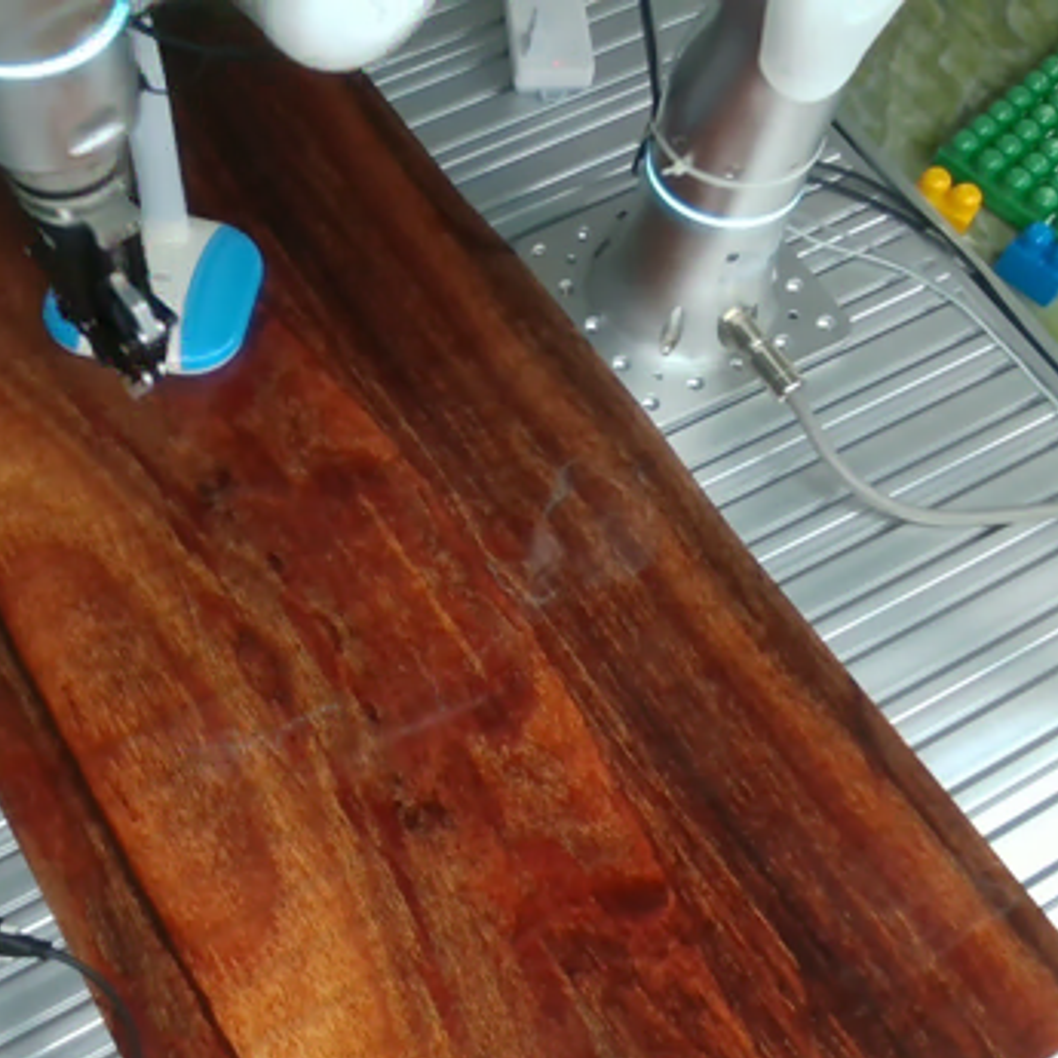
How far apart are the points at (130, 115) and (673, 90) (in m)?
0.460
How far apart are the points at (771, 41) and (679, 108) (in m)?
0.118
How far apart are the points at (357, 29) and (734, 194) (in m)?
0.493
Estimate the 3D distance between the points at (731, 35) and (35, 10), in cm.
50.2
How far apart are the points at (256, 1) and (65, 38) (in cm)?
10.5
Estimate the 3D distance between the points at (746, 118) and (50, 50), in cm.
52.0
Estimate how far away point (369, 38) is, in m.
0.654
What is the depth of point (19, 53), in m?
0.682
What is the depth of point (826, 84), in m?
0.962
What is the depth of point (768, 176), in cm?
103.2
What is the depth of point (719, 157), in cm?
102.5
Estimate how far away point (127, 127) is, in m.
0.762
